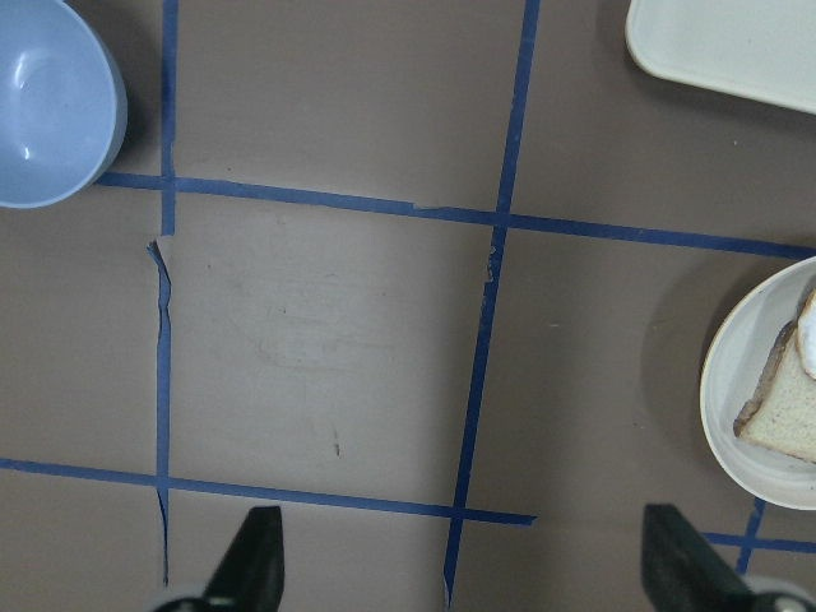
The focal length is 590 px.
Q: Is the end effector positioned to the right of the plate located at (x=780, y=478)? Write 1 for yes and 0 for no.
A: 0
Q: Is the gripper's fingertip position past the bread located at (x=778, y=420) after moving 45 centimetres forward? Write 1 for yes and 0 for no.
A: 1
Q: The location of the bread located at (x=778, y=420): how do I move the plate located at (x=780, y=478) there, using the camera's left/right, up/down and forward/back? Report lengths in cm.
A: 1.4 centimetres to the left, 4.9 centimetres up, 1.8 centimetres back.
